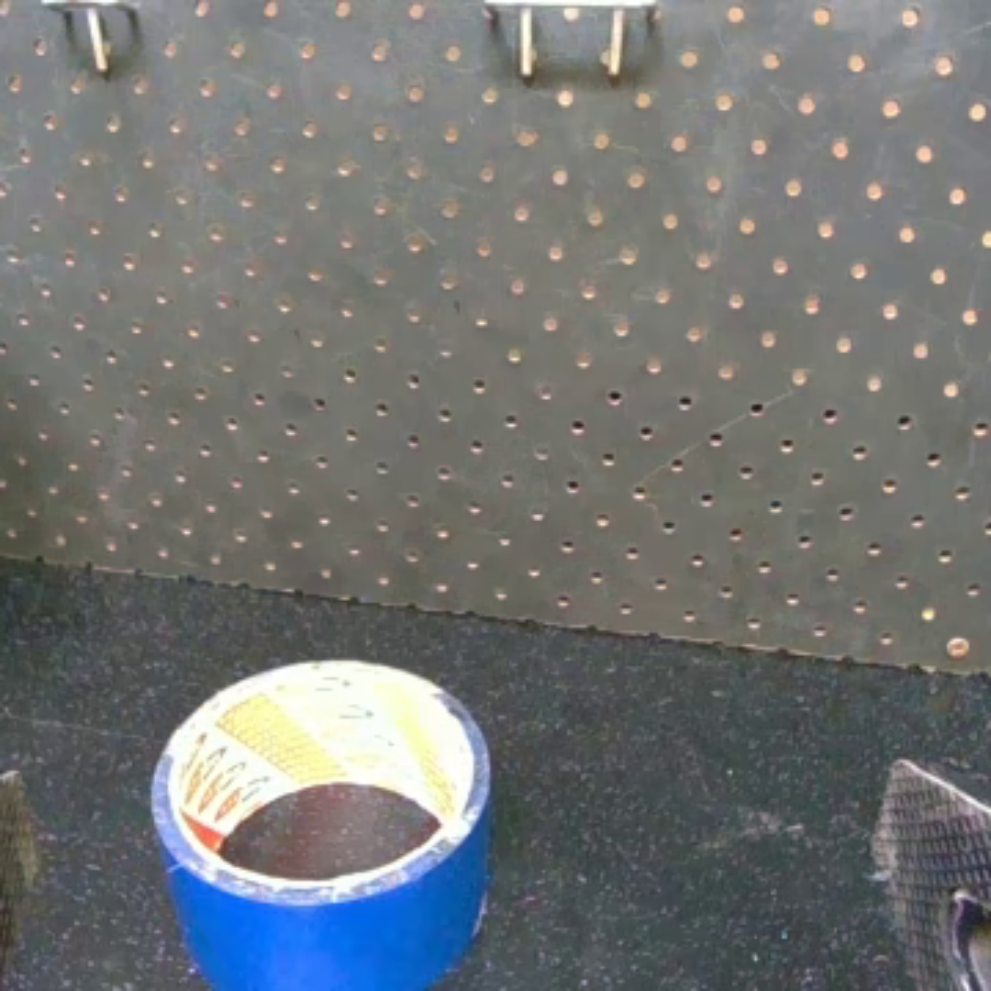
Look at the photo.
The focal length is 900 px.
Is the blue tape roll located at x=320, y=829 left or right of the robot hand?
left
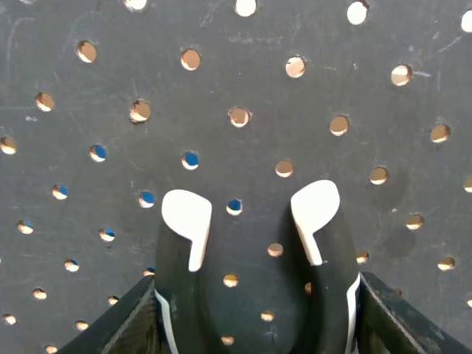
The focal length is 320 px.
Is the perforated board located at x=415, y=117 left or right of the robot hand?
right
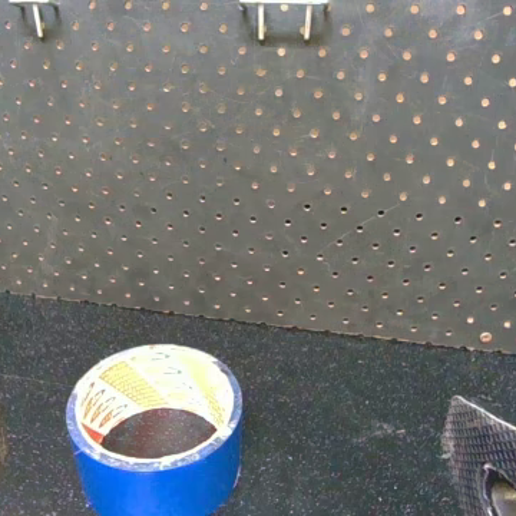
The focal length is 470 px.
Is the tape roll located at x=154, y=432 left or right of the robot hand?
left
